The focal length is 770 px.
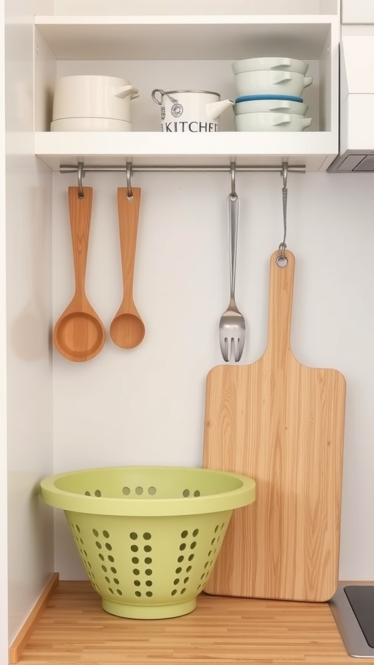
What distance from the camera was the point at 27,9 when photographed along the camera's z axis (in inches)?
46.8

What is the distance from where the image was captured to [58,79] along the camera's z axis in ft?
4.19

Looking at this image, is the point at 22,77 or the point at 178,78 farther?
the point at 178,78

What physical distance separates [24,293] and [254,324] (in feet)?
1.44

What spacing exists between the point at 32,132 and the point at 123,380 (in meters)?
0.47

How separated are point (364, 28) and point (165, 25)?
0.32m

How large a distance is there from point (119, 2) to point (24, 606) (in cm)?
105

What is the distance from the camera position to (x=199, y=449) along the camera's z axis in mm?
1415

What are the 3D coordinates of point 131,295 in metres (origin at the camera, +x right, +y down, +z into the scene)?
(-0.10, -0.07, 1.38)

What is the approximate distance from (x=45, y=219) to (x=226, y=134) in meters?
0.35

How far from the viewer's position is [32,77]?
123cm

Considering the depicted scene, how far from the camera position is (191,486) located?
136 cm

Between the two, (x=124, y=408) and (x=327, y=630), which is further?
(x=124, y=408)

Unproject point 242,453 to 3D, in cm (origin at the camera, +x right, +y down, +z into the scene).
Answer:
(10, 21, 136)

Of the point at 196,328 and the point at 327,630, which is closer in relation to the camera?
the point at 327,630

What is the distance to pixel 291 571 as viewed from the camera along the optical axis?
1337 mm

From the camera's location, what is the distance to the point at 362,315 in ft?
4.59

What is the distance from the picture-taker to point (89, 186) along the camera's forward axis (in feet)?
4.62

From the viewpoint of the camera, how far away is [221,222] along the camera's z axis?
4.61 feet

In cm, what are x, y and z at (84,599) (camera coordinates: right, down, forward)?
(-18, 46, 132)

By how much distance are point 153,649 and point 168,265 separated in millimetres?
652
